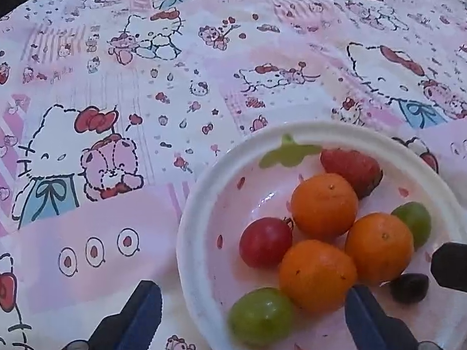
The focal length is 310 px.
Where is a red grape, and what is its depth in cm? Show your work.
Pixel: (264, 241)
Edges: (249, 266), (280, 218)
Apparent span = √((280 - 249)² + (266 - 218)²) = 57 px
Real span ≈ 3.3 cm
Depth = focal length · real span / apparent span = 310 · 3.3 / 57 = 17.9 cm
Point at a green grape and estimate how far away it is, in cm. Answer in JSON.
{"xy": [260, 317], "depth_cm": 14.4}
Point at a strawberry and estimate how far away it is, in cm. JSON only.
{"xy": [352, 169], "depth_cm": 20.1}
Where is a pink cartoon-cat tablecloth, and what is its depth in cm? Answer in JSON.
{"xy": [76, 236], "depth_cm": 17.2}
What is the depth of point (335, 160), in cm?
21.0
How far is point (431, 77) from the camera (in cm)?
27.5
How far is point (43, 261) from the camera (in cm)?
16.1
